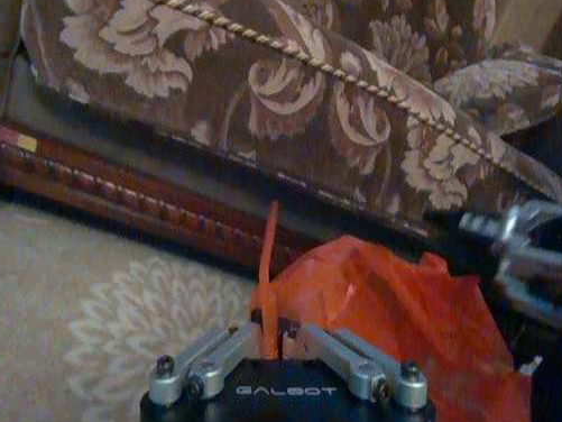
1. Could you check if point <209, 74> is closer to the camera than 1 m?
yes
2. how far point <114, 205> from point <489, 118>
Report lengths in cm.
105.4
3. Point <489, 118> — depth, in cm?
111.8
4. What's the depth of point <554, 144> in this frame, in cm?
110.7
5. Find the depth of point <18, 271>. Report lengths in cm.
59.4
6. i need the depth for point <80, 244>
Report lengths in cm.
69.4
